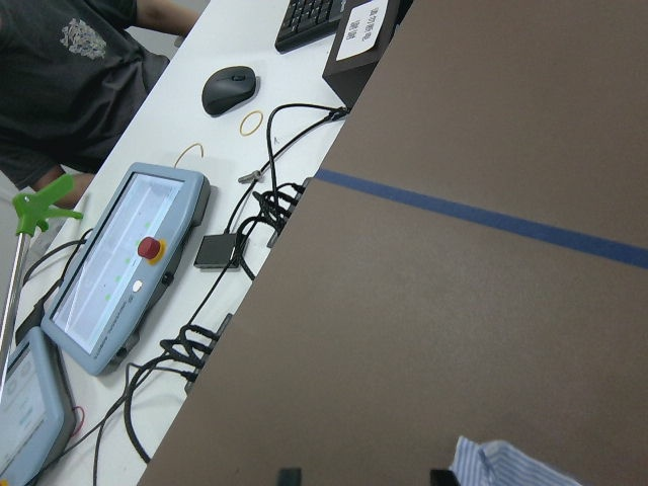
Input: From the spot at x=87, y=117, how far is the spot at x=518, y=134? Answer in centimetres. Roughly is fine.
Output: Roughly 111cm in a straight line.
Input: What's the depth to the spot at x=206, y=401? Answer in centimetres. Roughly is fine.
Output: Roughly 35cm.
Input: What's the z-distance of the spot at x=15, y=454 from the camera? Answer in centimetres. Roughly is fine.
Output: It's about 60cm away.
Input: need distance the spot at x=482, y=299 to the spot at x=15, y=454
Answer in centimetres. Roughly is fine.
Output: Straight line: 64cm.
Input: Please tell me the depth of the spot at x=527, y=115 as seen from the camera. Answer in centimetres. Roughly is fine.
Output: 30cm from the camera.
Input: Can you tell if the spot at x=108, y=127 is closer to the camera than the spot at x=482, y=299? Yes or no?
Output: no
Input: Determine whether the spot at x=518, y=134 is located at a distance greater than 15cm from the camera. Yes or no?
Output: yes
